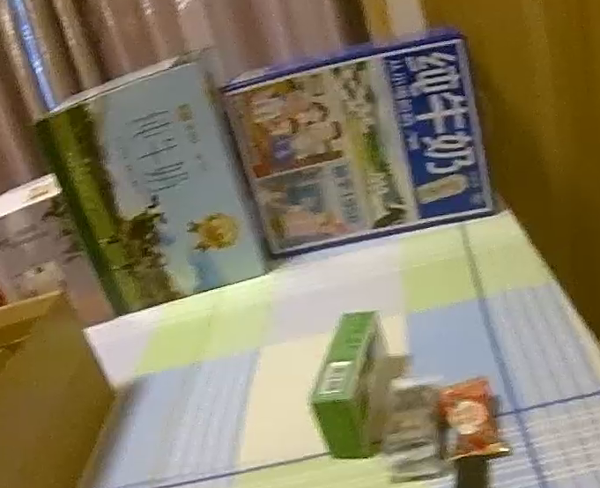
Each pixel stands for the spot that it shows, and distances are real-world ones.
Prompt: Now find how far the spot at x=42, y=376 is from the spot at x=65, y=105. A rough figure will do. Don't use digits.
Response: thirty-four centimetres

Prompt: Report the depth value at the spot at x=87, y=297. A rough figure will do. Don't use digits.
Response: eighty-one centimetres

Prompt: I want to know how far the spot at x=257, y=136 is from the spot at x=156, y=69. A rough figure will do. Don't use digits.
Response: fifteen centimetres

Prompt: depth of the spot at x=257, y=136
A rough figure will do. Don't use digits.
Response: seventy-seven centimetres

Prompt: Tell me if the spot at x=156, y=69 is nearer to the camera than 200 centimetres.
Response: yes

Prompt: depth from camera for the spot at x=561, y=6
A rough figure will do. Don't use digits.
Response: seventy-eight centimetres

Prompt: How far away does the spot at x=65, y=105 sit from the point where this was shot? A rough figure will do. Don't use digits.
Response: seventy-three centimetres

